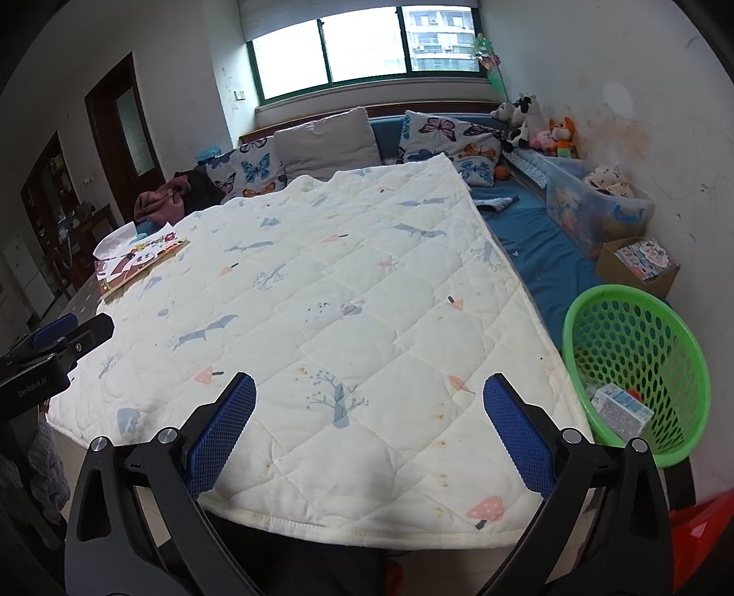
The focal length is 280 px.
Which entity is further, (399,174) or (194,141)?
(194,141)

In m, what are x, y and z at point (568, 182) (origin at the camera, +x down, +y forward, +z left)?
(-0.406, 0.769, -0.714)

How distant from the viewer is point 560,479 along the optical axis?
4.5cm

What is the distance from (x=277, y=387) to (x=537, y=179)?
4.511 ft

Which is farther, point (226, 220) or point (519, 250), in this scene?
point (519, 250)

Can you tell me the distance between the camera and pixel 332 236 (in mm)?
430

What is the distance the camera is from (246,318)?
314 mm

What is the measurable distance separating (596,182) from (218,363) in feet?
3.756

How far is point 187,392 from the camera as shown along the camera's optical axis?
239 mm

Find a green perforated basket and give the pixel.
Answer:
(635, 361)

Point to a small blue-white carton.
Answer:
(621, 410)

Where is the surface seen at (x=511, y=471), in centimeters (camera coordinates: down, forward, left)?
(12.2, 15.0, -9.9)

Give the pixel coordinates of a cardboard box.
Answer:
[640, 261]

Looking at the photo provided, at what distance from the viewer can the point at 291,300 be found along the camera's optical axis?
32.8cm

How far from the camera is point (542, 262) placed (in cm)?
77.5

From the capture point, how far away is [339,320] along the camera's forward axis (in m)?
0.290

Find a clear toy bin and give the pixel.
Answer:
(596,206)

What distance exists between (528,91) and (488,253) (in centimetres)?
171.6

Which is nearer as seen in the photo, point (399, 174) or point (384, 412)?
point (384, 412)

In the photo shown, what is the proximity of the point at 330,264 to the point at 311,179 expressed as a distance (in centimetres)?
38.7

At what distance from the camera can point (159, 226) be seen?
140.0cm
